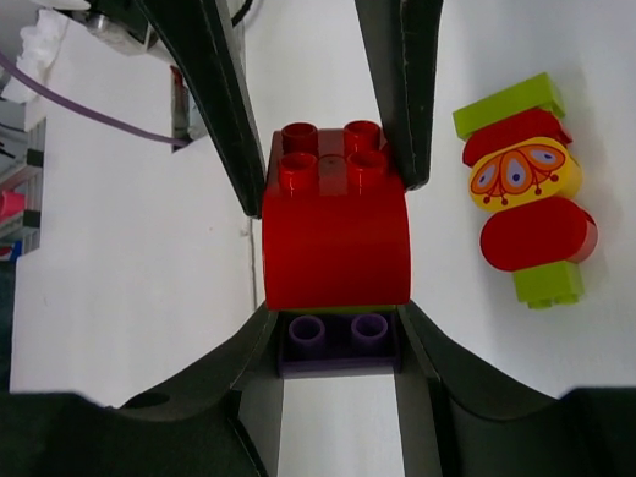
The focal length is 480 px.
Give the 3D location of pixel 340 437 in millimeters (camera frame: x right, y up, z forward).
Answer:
(18, -160, 384)

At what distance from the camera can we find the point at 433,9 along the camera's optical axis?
3.57 inches

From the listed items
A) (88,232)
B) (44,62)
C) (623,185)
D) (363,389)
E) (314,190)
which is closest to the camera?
(314,190)

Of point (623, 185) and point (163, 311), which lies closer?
point (623, 185)

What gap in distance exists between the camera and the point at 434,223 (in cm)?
35.3

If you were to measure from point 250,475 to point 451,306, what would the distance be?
271 mm

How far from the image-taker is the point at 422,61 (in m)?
0.097

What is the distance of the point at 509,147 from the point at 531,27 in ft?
0.325

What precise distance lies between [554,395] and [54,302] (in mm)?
720

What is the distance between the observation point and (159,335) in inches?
22.01

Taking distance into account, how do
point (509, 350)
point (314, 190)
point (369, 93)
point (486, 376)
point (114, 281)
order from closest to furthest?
point (486, 376) → point (314, 190) → point (509, 350) → point (369, 93) → point (114, 281)

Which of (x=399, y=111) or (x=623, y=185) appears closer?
(x=399, y=111)

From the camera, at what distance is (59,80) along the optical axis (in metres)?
0.857

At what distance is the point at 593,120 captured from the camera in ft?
0.949

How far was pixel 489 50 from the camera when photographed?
0.341 m

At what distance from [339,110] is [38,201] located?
643 mm

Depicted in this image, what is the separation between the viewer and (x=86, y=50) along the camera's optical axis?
798 millimetres

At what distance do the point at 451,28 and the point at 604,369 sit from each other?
0.265 m

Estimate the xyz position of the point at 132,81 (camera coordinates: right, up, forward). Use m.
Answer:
(-0.255, 0.217, 0.679)

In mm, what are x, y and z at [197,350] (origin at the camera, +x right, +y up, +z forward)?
(-126, -117, 512)

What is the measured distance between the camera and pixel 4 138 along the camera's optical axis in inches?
59.55

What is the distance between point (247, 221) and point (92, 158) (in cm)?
37.7

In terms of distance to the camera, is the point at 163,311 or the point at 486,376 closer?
the point at 486,376
